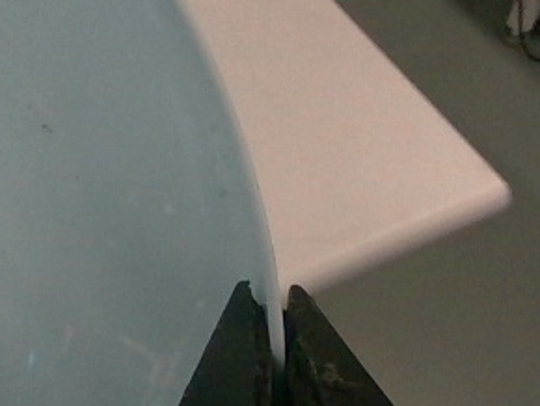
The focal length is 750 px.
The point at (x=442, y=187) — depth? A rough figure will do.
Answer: about 0.48 m
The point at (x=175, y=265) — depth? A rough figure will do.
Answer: about 0.10 m
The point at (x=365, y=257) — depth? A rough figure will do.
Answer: about 0.45 m
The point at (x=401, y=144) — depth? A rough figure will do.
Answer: about 0.50 m
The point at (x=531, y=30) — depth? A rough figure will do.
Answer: about 1.77 m
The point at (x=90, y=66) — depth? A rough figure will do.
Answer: about 0.11 m
